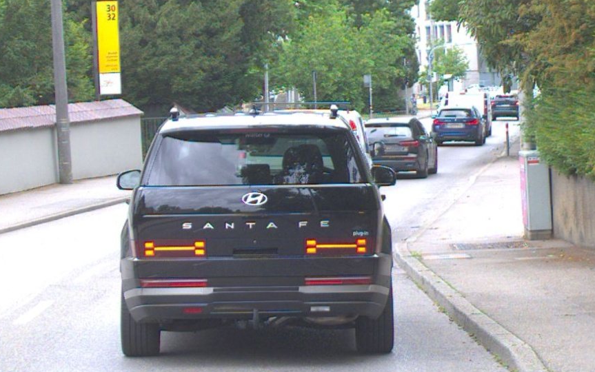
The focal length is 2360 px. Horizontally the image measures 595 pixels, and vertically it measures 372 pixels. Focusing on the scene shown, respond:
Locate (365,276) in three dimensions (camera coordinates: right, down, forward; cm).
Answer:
(44, 58, 1518)

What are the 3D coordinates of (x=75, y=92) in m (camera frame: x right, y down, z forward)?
(-6.08, -2.53, 64.51)

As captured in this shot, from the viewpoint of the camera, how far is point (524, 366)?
15.4m

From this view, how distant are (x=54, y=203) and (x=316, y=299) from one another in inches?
1277

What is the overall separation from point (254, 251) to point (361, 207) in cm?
74

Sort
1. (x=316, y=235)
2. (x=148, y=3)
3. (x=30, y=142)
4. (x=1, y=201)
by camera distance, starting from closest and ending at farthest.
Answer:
(x=316, y=235), (x=1, y=201), (x=30, y=142), (x=148, y=3)

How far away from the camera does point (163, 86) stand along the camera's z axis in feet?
253

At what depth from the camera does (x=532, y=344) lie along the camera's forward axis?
1577 centimetres

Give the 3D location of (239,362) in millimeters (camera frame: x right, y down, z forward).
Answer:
(-387, 1173, 15840)

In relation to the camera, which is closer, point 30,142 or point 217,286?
point 217,286

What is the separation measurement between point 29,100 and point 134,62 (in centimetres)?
885

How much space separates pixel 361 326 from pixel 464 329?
123 inches

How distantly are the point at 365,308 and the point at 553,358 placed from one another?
4.07 feet

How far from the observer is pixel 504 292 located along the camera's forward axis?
68.3 feet

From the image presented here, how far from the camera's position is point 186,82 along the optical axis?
254 ft

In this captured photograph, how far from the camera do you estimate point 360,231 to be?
15225 millimetres

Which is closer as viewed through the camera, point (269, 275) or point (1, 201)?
point (269, 275)

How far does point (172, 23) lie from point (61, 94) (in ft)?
48.9

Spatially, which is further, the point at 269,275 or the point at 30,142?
the point at 30,142

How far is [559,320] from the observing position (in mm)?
17627

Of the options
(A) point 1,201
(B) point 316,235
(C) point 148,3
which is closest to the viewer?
(B) point 316,235

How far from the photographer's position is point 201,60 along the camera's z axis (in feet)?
250

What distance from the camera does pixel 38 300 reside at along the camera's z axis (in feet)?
73.6
